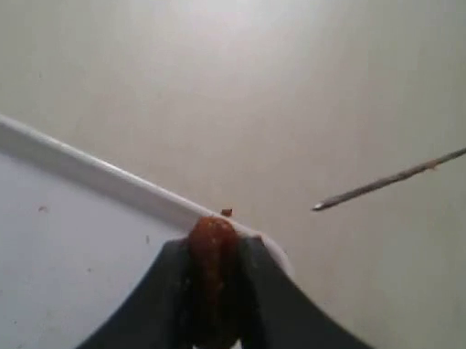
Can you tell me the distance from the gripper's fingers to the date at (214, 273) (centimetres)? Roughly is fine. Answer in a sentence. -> From the end effector fingertips to the date at (214, 273) it is 1 centimetre.
